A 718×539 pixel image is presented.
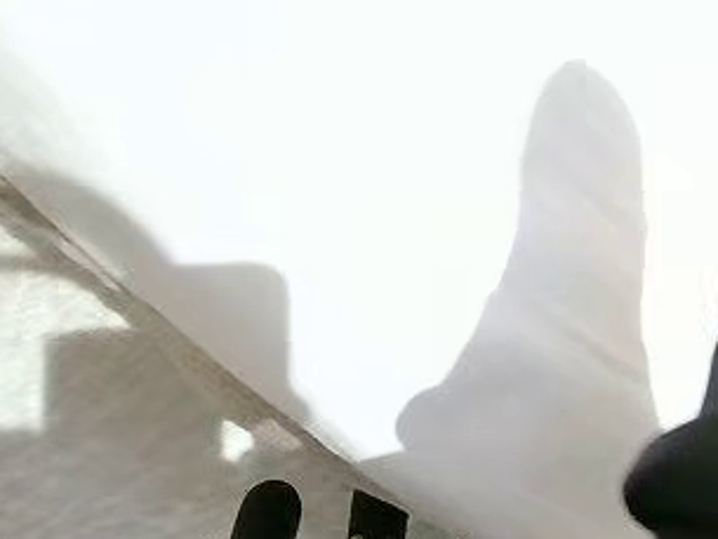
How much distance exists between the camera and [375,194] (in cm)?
14.6

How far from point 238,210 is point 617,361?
0.273 ft

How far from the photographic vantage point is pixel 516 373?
14.2 cm

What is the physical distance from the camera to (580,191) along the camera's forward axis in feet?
0.516

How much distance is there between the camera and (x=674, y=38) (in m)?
0.166

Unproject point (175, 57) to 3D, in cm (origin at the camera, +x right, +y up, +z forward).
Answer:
(-3.4, 4.0, 14.3)

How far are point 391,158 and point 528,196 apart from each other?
3.1cm

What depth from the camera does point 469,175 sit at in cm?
15.3

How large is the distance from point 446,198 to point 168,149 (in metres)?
0.055

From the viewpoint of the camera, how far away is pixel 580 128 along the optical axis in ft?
0.526

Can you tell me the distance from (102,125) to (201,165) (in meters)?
0.018

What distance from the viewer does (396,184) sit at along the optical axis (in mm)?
148

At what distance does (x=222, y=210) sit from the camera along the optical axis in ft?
0.453

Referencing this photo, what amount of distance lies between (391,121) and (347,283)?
3.7cm

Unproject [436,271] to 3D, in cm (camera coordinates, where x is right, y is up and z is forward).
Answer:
(1.6, 0.0, 14.5)

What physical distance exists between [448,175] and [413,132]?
1.1cm

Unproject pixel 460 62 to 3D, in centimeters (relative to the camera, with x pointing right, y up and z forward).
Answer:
(2.2, 4.5, 15.7)

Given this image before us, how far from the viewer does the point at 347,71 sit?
0.499 feet
